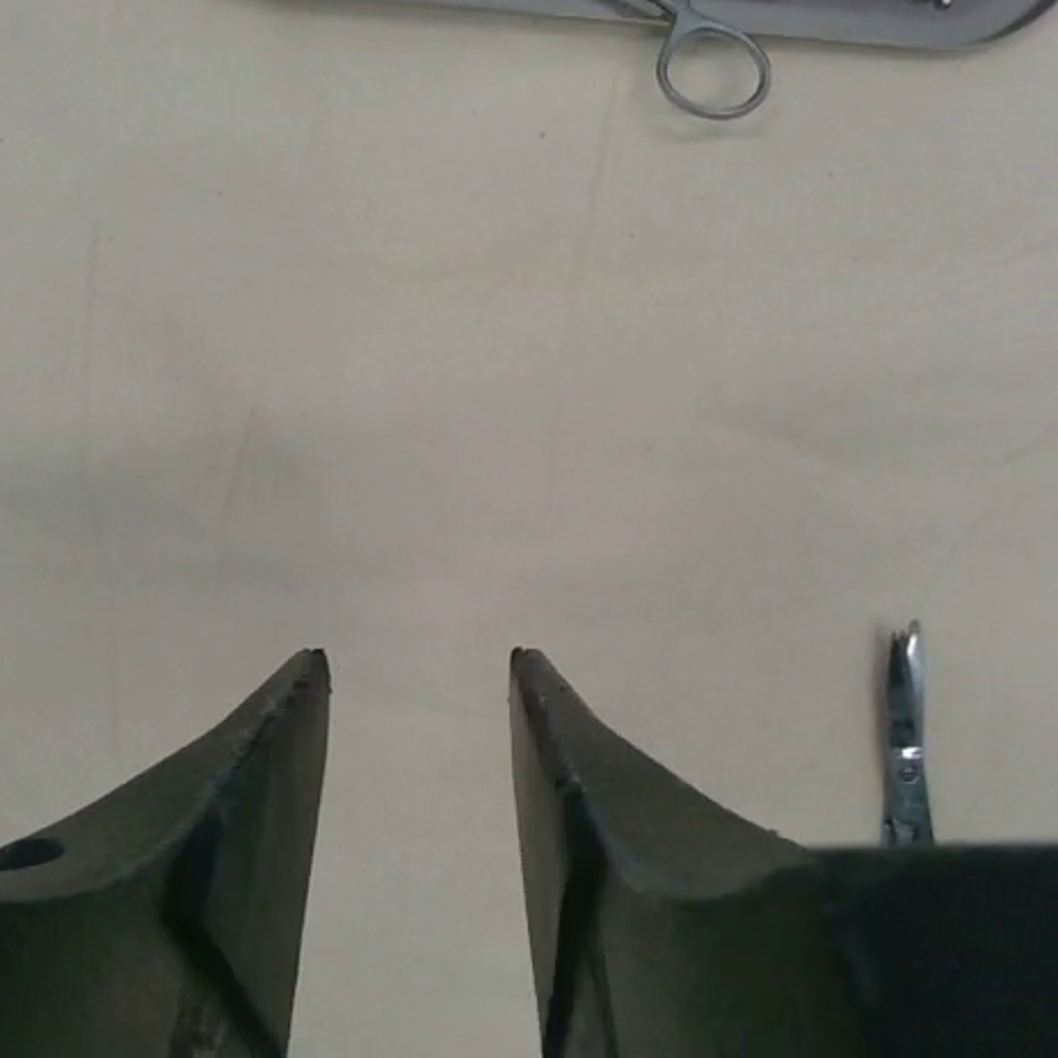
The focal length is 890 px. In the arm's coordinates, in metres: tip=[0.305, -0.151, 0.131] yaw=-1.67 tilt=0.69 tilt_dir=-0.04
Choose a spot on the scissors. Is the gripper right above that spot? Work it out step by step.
Scissors: pixel (695, 28)
Going straight down, the gripper lands at: (453, 543)
Gap right in the image ≈ 0.062 m
Gap up in the image ≈ 0.140 m
Image right, in the arm's axes = (cos(yaw), sin(yaw)) = (cos(-1.67), sin(-1.67)) = (-0.099, -0.995)
Image up, in the arm's axes = (-sin(yaw), cos(yaw)) = (0.995, -0.099)
Move = gap right * image right + gap up * image up = 0.062 * (-0.099, -0.995) + 0.140 * (0.995, -0.099) = (0.133, -0.076) m
Target = tip + move = (0.305, -0.151) + (0.133, -0.076) = (0.438, -0.227) m
Length of the move = sqrt(0.133^2 + (-0.076)^2) = 0.153 m
Lined up (within 0.02 m)? 0.153 >= 0.02, so no
